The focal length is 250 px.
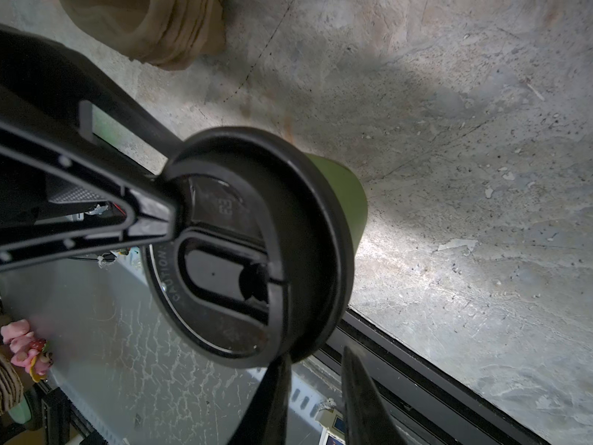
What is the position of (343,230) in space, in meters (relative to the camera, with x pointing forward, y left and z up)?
(0.079, -0.015, -0.002)

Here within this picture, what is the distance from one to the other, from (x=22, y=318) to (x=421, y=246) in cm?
73.9

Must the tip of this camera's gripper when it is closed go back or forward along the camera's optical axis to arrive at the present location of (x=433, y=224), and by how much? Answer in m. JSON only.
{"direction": "forward", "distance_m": 0.067}

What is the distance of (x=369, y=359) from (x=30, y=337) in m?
0.66

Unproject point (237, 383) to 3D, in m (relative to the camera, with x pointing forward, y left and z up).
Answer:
(0.281, 0.063, -0.165)

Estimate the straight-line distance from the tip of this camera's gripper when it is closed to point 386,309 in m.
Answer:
0.12

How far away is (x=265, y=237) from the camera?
68 millimetres

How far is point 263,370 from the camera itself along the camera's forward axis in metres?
0.26

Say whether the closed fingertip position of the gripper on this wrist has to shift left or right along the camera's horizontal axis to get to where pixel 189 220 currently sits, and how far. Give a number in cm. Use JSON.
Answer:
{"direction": "left", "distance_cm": 4.3}

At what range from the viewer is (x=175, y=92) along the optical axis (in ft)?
0.78

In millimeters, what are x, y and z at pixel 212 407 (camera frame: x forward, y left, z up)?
(313, 100, -209)

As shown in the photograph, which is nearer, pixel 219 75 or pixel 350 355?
pixel 350 355

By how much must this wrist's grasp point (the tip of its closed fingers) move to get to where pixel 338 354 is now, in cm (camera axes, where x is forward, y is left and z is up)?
(12.3, -3.1, -5.8)

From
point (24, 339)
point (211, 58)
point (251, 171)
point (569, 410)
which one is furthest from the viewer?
point (24, 339)

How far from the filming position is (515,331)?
0.501ft

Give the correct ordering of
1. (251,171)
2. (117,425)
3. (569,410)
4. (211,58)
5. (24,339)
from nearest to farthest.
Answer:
1. (251,171)
2. (569,410)
3. (211,58)
4. (117,425)
5. (24,339)

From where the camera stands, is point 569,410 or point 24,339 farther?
point 24,339

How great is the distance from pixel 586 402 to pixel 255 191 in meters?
0.23

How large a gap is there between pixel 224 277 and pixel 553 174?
17.6cm

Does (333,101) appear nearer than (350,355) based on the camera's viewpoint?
No

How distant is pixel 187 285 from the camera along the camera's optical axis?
94mm

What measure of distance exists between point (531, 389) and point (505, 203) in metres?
0.12

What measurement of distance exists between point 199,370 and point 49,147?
11.83 inches

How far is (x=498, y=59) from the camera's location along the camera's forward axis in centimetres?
12.9

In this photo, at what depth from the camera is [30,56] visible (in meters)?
0.11

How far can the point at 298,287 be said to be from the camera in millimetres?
72

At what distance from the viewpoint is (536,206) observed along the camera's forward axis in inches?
5.31
